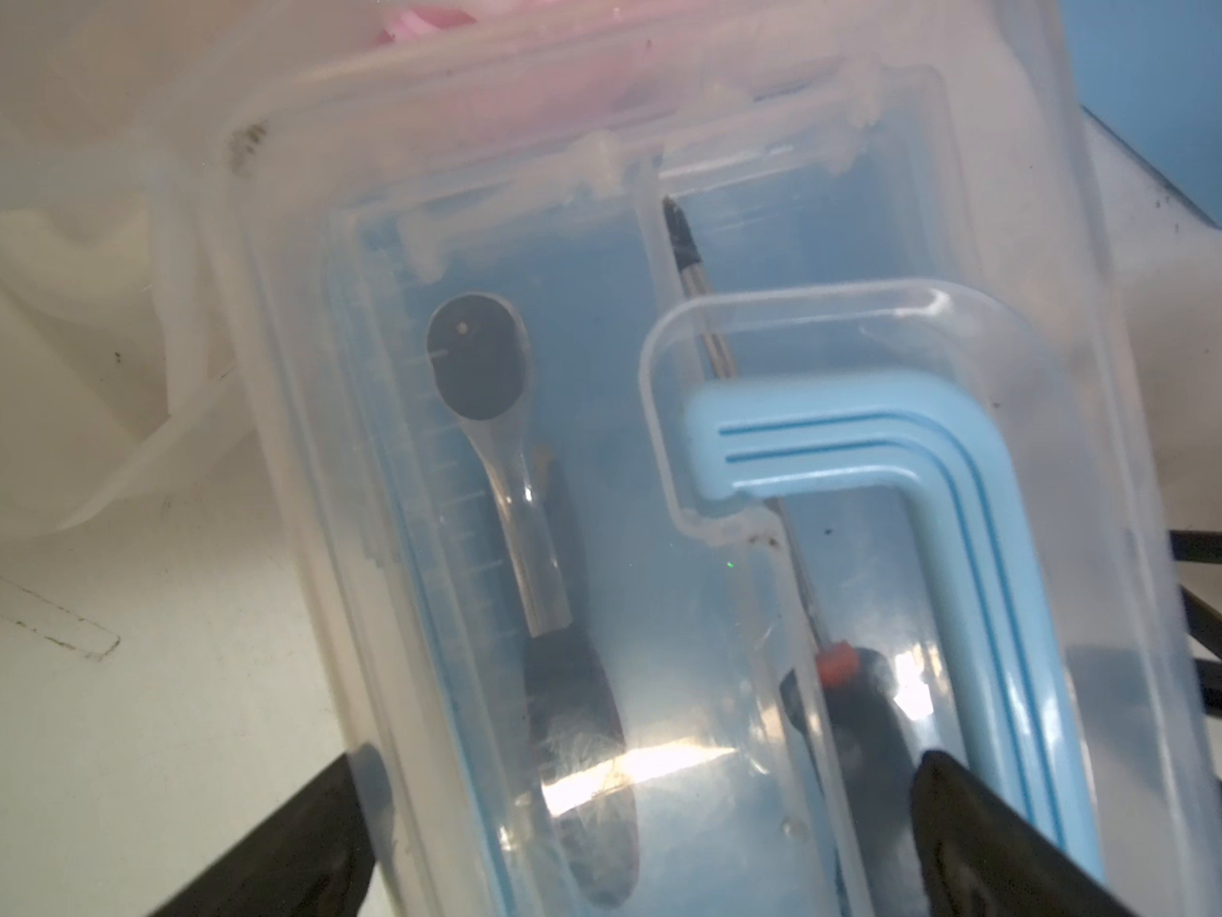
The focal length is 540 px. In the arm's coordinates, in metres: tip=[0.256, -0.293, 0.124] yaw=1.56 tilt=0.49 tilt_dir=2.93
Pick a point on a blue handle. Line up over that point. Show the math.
Blue handle: pixel (987, 580)
Spot straight below the gripper: (618, 616)
Error right in the picture ~ 0.050 m
Error up in the picture ~ 0.035 m
Picture right, in the arm's axes = (cos(yaw), sin(yaw)) = (cos(1.56), sin(1.56)) = (0.011, 1.000)
Picture up, in the arm's axes = (-sin(yaw), cos(yaw)) = (-1.000, 0.011)
Move = error right * picture right + error up * picture up = 0.050 * (0.011, 1.000) + 0.035 * (-1.000, 0.011) = (-0.034, 0.050) m
New position = tip + move = (0.256, -0.293) + (-0.034, 0.050) = (0.222, -0.243) m
Distance to move = sqrt((-0.034)**2 + 0.050**2) = 0.060 m
Lined up before the move (within 0.02 m)? 0.060 >= 0.02, so no
